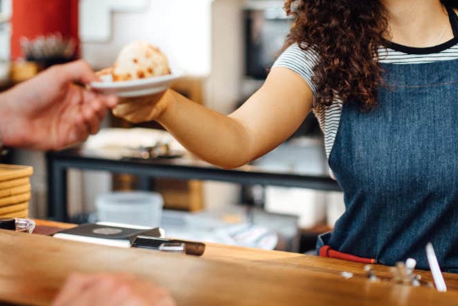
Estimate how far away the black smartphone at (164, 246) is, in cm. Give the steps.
Opposite edges: (132, 240), (204, 250)
Physical size across the view ≈ 13.3 cm
Size in pixels = sqrt((204 - 132)^2 + (250 - 240)^2) = 73 px
Focal length ≈ 840 px
Distance = focal length * physical size / size in pixels = 840 * 13.3 / 73 = 153.0 cm
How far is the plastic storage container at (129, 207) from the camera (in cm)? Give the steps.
Opposite edges: (94, 204), (163, 210)
Physical size across the view ≈ 25.5 cm
Size in pixels = sqrt((163 - 94)^2 + (210 - 204)^2) = 69 px
Distance = focal length * physical size / size in pixels = 840 * 25.5 / 69 = 310.4 cm
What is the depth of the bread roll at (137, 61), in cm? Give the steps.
Opposite edges: (111, 70), (169, 62)
Physical size across the view ≈ 9.3 cm
Size in pixels = sqrt((169 - 111)^2 + (70 - 62)^2) = 59 px
Distance = focal length * physical size / size in pixels = 840 * 9.3 / 59 = 132.4 cm
